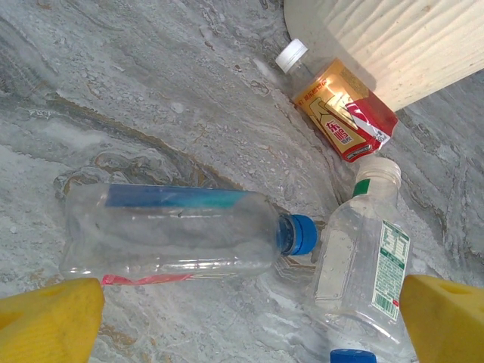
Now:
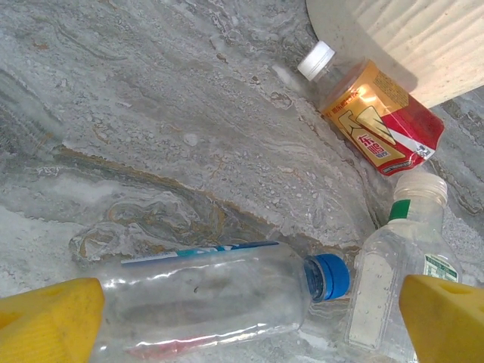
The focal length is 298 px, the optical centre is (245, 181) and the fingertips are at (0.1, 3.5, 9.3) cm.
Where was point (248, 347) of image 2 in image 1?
[220, 300]
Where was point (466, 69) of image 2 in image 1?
[415, 74]
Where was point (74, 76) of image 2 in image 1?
[73, 36]
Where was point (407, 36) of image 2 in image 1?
[367, 41]
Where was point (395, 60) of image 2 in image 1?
[358, 63]
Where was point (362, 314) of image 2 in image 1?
[327, 272]
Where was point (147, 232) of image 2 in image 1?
[131, 181]
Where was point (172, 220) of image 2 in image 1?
[155, 174]
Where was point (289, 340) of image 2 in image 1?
[259, 298]
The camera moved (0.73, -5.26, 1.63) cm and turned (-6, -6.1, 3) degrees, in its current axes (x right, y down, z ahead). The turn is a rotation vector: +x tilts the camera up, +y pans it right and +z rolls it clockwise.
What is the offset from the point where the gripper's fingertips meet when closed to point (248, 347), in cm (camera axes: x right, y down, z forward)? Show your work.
Same point in image 1: (220, 300)
Lens distortion: small
Corrected for the turn = (220, 300) rotated by (6, 6.1, -3) degrees = (257, 265)
Parallax in y = 265 - 347 = -82 px
Pixels from centre = 265 - 181 = 84 px
Depth = (focal length × move down - pixels from centre × move ahead) / parallax = (298 × (-5.26) - 84 × 1.63) / (-82) = (-1567.48 - 136.92) / (-82) = -1704.4 / (-82) = 20.8 cm
Right of the camera = (x - centre x) × depth / focal length = (248 - 245) × 20.8 / 298 = 0.2 cm
Down from the camera = (y - centre y) × depth / focal length = (347 - 181) × 20.8 / 298 = 11.6 cm
From the fingertips = (right, down, depth) - fingertips = (0.2, 11.6, 20.8) - (0.1, 3.5, 9.3) = (0.1, 8.1, 11.5) cm
If I closed now, would that point be between the fingertips? no
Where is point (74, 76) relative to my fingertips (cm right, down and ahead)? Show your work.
Same point in image 1: (73, 36)
Lens distortion: small
Corrected for the turn = (73, 36) rotated by (6, 6.1, -3) degrees = (97, 13)
Parallax in y = 13 - 76 = -63 px
Pixels from centre = 13 - 181 = -168 px
Depth = (focal length × move down - pixels from centre × move ahead) / parallax = (298 × (-5.26) - (-168) × 1.63) / (-63) = (-1567.48 - (-273.84)) / (-63) = -1293.64 / (-63) = 20.5 cm
Right of the camera ≈ -11.9 cm
Down from the camera ≈ -7.4 cm
From the fingertips = (right, down, depth) - fingertips = (-11.9, -7.4, 20.5) - (0.1, 3.5, 9.3) = (-12.0, -10.9, 11.2) cm
If I closed now, would that point be between the fingertips? no
